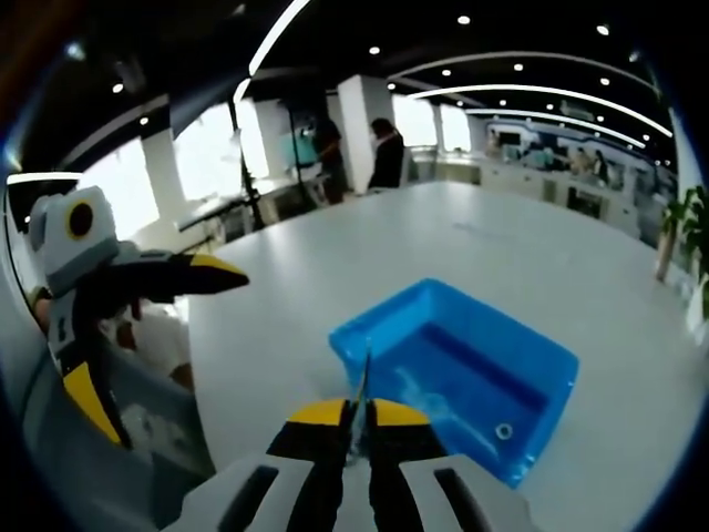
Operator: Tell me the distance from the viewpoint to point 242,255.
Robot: 522 millimetres.
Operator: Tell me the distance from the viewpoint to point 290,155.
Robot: 1726 millimetres.
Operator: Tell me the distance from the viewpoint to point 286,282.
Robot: 376 millimetres.
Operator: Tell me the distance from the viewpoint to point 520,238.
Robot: 412 millimetres.
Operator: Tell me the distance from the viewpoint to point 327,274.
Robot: 377 millimetres.
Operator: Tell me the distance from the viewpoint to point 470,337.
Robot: 200 millimetres.
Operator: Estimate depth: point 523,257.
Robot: 345 millimetres.
